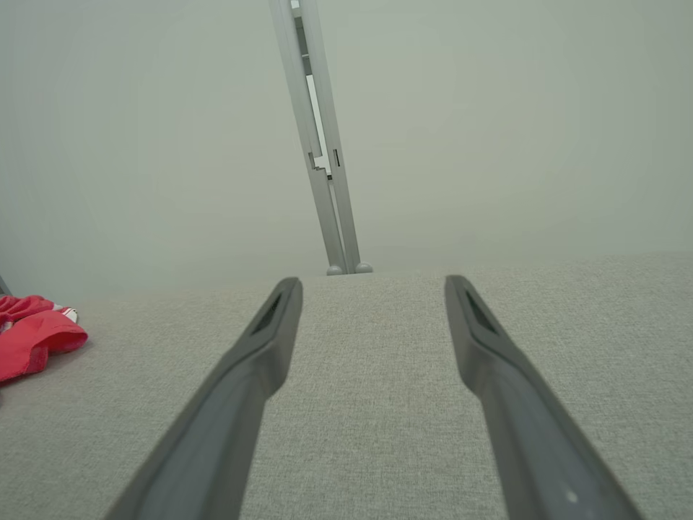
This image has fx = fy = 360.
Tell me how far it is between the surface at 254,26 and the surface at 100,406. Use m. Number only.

0.659

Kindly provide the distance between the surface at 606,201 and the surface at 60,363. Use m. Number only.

0.916

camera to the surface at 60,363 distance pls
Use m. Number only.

0.413

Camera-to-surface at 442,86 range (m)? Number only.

0.646

